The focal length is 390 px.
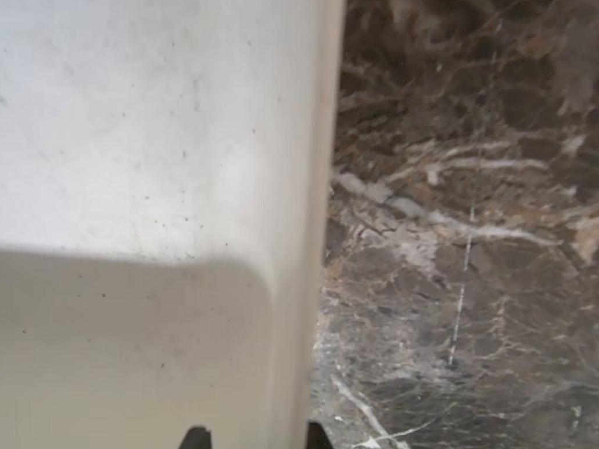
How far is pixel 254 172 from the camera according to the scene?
122 millimetres

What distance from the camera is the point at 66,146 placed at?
0.387ft

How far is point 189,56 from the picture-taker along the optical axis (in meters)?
0.11

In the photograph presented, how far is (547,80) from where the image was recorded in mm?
118

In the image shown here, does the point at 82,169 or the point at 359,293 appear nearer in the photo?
the point at 82,169

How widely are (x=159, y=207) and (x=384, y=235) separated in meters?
0.07

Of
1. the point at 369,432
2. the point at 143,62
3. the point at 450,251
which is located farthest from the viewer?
the point at 369,432

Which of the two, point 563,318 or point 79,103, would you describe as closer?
point 79,103

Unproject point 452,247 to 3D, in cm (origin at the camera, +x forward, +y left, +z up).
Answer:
(13.6, -5.0, -0.7)

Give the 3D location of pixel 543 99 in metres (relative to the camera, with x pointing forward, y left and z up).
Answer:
(0.120, -0.069, 0.033)

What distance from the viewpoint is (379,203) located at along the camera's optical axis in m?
0.13

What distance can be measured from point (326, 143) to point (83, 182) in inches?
3.17

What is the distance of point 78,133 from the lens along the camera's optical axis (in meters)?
0.12

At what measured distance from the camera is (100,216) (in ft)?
0.41

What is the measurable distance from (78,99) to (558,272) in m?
0.16

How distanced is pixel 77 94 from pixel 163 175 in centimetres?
3.4

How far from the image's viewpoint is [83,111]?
4.50 inches

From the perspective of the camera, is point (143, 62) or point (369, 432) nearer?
point (143, 62)

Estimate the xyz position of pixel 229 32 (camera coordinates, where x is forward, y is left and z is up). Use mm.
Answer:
(107, 20, 50)

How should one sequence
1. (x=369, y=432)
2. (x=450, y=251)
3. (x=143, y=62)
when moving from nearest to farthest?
(x=143, y=62) → (x=450, y=251) → (x=369, y=432)

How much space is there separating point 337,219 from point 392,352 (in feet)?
0.18

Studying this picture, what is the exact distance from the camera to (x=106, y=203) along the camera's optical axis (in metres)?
0.12
